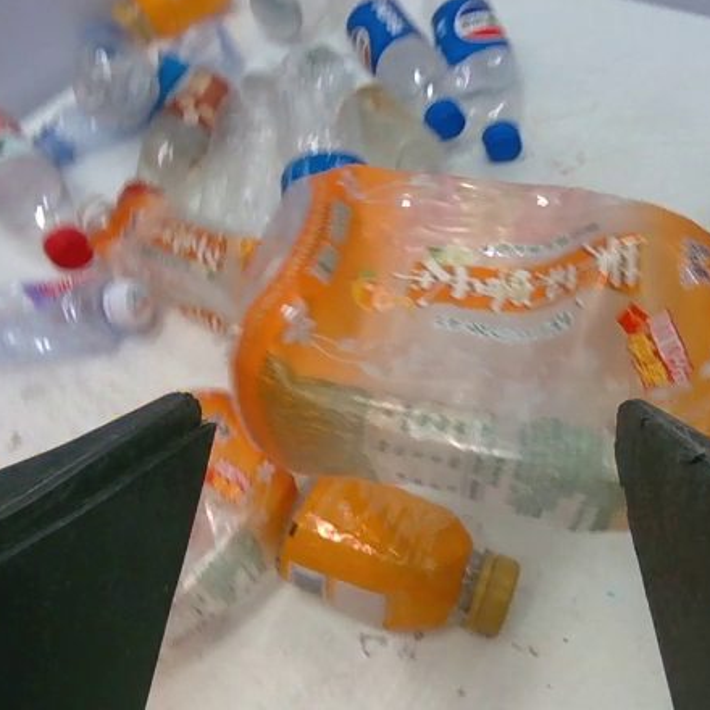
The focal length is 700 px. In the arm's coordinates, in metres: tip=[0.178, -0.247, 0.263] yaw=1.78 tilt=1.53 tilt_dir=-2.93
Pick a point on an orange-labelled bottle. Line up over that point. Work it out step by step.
Orange-labelled bottle: at (380, 555)
Spot straight below the gripper: (419, 484)
Error right in the image ≈ -0.032 m
Error up in the image ≈ 0.039 m, ignoring height (the point only appears below the landing spot because of the viewpoint)
Image right, in the arm's axes = (cos(yaw), sin(yaw)) = (cos(1.78), sin(1.78)) = (-0.208, 0.978)
Image up, in the arm's axes = (-sin(yaw), cos(yaw)) = (-0.978, -0.208)
Move = error right × image right + error up × image up = -0.032 × (-0.208, 0.978) + 0.039 × (-0.978, -0.208) = (-0.031, -0.039) m
Goal = tip + move = (0.178, -0.247) + (-0.031, -0.039) = (0.147, -0.286) m
Distance to move = √((-0.031)² + (-0.039)²) = 0.050 m
Lined up to begin with (within 0.02 m)? 0.050 ≥ 0.02, so no
